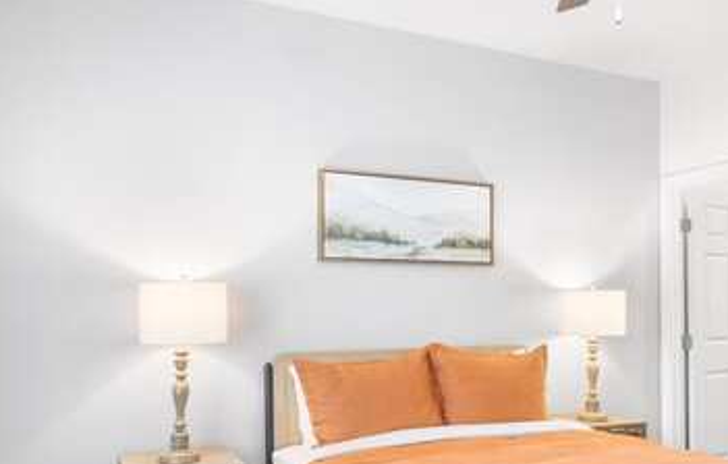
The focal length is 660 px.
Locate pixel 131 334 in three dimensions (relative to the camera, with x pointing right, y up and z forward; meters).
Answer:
(-1.04, -0.47, 2.97)

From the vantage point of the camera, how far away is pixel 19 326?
9.26 ft

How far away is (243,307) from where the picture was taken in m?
3.20

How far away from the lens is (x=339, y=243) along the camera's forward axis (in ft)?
11.2

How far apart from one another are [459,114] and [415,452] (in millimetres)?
1997

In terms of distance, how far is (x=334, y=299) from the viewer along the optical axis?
3.39 metres

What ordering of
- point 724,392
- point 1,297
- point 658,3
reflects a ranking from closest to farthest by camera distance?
point 1,297 → point 658,3 → point 724,392

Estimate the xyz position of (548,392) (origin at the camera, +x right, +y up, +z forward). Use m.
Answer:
(1.10, -0.96, 3.83)

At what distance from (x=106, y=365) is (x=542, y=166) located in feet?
8.71

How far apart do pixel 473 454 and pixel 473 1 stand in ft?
7.09

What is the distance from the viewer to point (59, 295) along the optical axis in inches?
114

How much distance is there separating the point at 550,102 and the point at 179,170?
7.40ft

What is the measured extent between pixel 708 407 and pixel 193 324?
330cm

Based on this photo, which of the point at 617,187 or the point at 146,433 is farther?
the point at 617,187

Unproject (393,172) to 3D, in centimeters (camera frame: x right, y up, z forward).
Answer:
(16, 31, 361)

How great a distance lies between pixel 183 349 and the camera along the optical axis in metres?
3.01

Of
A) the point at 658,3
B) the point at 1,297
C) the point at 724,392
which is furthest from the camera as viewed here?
the point at 724,392

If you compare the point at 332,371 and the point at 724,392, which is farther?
the point at 724,392

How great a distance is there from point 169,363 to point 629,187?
3021mm

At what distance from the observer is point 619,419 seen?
150 inches

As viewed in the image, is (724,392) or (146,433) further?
(724,392)

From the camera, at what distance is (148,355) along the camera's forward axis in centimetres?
299

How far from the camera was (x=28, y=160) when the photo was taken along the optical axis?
2.92m
